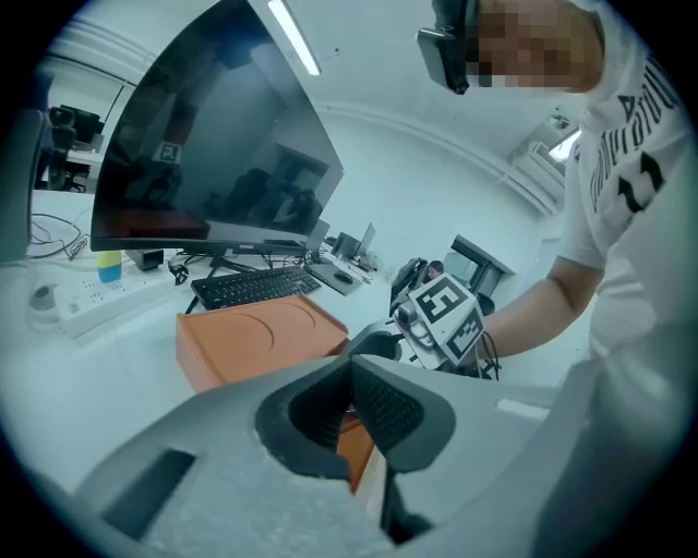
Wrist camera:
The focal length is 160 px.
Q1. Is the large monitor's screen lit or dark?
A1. The large monitor's screen is dark.

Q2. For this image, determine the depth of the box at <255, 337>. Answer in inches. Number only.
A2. 7.7

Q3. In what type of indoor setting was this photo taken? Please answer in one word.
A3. Office

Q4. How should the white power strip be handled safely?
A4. Keep it dry and avoid tugging cables.

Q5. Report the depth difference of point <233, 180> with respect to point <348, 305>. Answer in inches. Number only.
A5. -16.7

